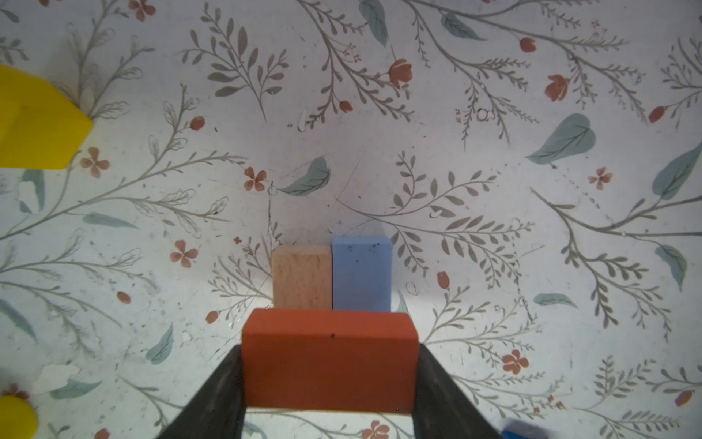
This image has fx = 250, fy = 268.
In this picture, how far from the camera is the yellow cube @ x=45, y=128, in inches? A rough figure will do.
Roughly 4 inches.
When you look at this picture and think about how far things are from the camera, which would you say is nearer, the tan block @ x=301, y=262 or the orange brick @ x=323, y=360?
The orange brick.
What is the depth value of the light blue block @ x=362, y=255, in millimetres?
Roughly 118 millimetres.
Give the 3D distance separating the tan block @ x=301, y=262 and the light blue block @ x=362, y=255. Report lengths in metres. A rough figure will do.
Roughly 0.03 metres.
